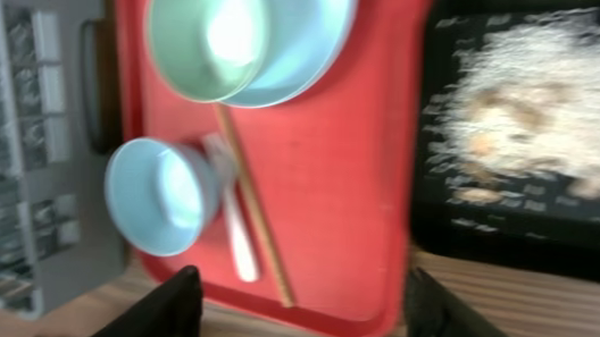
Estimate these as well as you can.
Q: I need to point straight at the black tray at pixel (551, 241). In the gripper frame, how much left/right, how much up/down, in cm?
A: Right 18.7 cm; down 10.7 cm.
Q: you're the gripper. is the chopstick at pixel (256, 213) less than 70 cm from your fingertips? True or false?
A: True.
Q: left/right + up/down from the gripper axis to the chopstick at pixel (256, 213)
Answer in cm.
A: Left 4.8 cm; down 14.1 cm.
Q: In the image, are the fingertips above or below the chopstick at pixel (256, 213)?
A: Below.
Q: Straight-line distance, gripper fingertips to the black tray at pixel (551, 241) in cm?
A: Roughly 26.4 cm.
